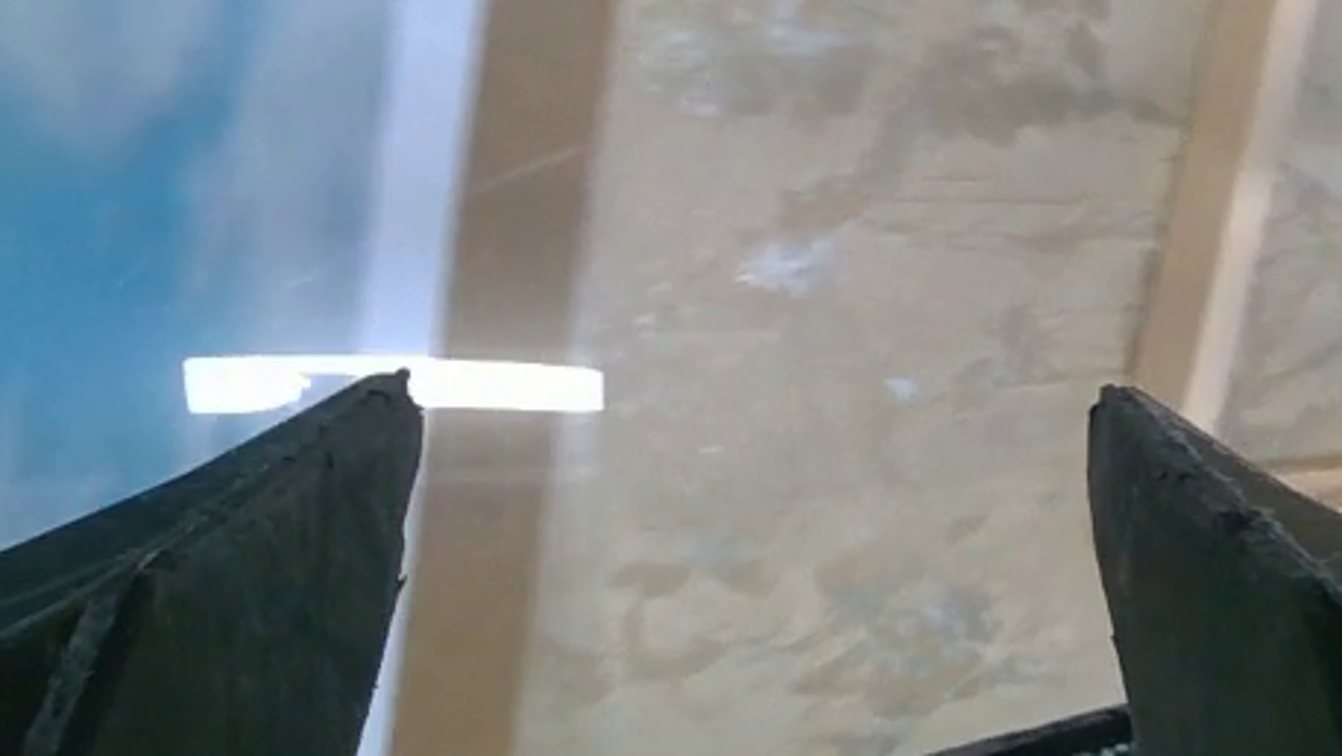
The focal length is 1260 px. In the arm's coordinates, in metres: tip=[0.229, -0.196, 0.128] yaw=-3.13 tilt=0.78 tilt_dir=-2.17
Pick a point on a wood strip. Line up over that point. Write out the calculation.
Wood strip: pixel (1229, 145)
Spot straight below the gripper: (491, 208)
Error right in the picture ≈ 0.204 m
Error up in the picture ≈ -0.006 m, after correcting for the viewing angle (in raw pixels, the point is above the landing spot)
Picture right, in the arm's axes = (cos(yaw), sin(yaw)) = (cos(-3.13), sin(-3.13)) = (-1.000, -0.012)
Picture up, in the arm's axes = (-sin(yaw), cos(yaw)) = (0.012, -1.000)
Move = error right × picture right + error up × picture up = 0.204 × (-1.000, -0.012) + (-0.006) × (0.012, -1.000) = (-0.204, 0.004) m
New position = tip + move = (0.229, -0.196) + (-0.204, 0.004) = (0.025, -0.192) m
Distance to move = √((-0.204)² + 0.004²) = 0.204 m
Already lined up (within 0.02 m)? 0.204 ≥ 0.02, so no
